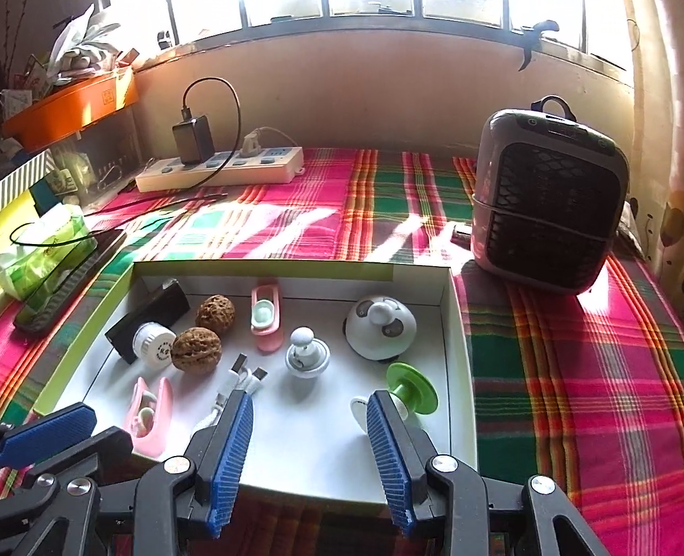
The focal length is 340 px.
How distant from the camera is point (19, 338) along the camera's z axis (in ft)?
0.72

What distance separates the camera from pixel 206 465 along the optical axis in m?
0.07

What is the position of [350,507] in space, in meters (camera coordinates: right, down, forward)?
(0.005, 0.089, 0.112)

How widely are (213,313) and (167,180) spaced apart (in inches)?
12.98

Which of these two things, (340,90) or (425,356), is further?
(340,90)

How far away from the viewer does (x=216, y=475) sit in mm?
69

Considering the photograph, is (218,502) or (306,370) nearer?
(218,502)

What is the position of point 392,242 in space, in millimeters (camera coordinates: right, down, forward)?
(45, -32, 299)

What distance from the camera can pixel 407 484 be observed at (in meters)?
0.07

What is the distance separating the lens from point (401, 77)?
452 millimetres

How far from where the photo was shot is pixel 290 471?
0.484 ft

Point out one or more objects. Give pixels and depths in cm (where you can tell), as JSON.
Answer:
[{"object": "pink-and-green plaid cloth", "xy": [586, 386], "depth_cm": 17.6}, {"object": "green plastic spool", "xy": [412, 386], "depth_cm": 15.4}, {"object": "white cable", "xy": [235, 386]}, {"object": "shallow white cardboard tray", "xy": [461, 342], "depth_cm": 16.9}]

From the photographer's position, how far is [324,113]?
50.9 centimetres

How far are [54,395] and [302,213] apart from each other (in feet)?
0.90

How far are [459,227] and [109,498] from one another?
31.7 centimetres

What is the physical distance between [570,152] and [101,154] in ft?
2.14

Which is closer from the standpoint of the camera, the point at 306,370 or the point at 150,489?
the point at 150,489

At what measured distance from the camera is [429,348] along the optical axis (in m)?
0.20
